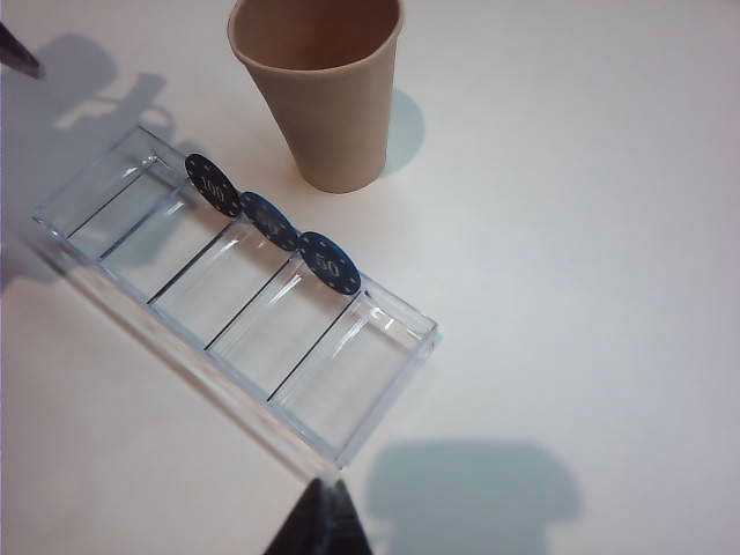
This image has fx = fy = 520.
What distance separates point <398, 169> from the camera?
30.4 centimeters.
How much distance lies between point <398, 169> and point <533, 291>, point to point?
10.4 centimeters.
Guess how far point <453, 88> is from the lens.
32.9 centimeters.
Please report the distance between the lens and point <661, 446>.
22.6 centimeters.
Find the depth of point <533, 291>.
26.3 centimeters.
